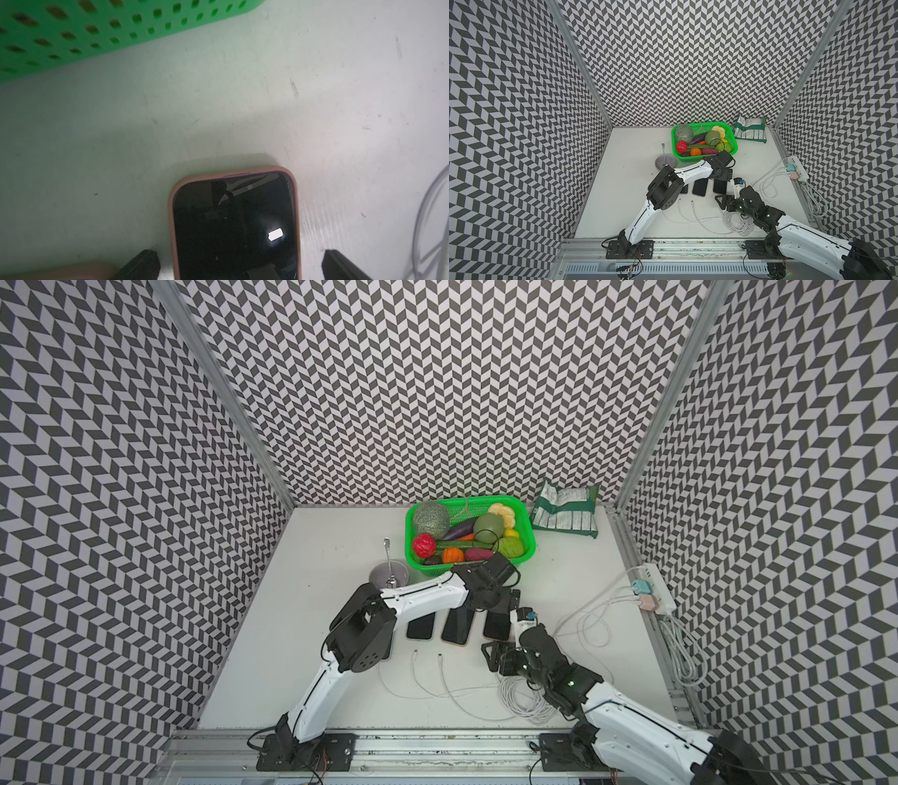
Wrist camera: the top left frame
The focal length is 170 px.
- Which has the larger distance to the camera, the pink-cased phone at (235, 231) or the spot at (303, 104)?
= spot at (303, 104)
- Along the viewing direction, how far away is the spot at (411, 267), in millimetres?
= 152
- Any idea how far the spot at (15, 160) is from the pink-cased phone at (235, 231), in millimetres?
= 115
